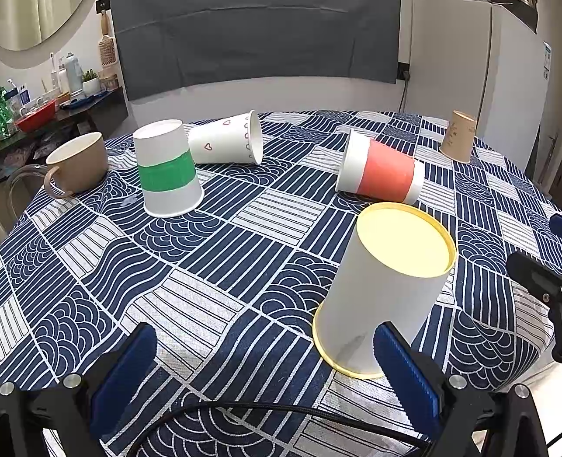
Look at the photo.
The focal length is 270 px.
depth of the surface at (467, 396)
It's 5.4 centimeters away.
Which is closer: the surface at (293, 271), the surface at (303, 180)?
Going with the surface at (293, 271).
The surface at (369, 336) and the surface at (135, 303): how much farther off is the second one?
The surface at (135, 303) is 6.0 centimeters farther back.
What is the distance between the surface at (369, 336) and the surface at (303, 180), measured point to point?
Looks like 23.2 centimeters.
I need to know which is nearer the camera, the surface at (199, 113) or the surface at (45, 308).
I'd say the surface at (45, 308).
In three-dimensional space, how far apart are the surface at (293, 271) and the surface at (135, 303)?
My estimate is 13.2 centimeters.
